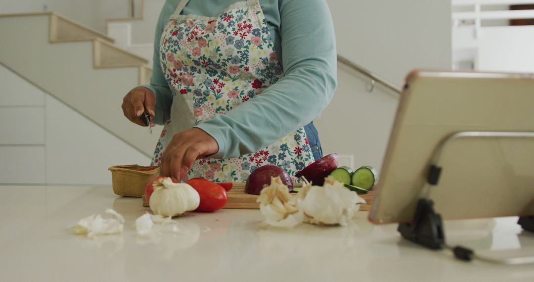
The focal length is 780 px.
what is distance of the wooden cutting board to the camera Approx. 1.41 meters
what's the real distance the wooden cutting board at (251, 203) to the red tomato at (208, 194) Approx. 0.10 meters
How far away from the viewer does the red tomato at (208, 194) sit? Approx. 1.34 meters
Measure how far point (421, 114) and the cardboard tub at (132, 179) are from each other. Approx. 0.71 meters
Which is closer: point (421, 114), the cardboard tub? Point (421, 114)
